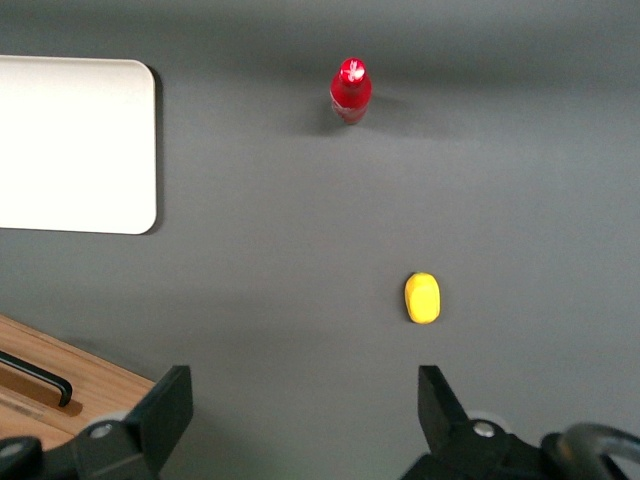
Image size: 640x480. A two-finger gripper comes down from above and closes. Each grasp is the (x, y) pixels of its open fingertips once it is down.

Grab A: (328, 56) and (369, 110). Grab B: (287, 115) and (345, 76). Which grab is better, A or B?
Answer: A

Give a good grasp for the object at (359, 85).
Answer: [[325, 105], [382, 63]]

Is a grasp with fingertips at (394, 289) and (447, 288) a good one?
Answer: Yes

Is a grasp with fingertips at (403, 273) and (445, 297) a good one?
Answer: Yes

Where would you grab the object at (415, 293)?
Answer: [[398, 296], [442, 294]]

